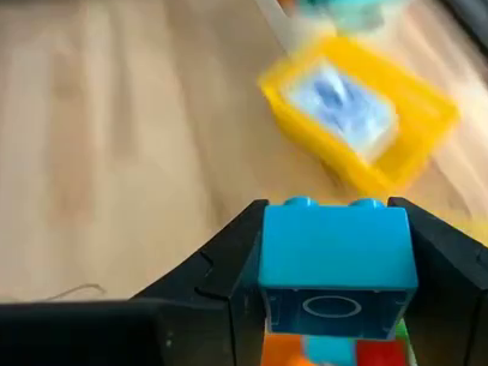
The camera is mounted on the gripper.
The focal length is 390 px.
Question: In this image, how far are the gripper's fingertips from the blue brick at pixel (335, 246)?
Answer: 2.6 centimetres.

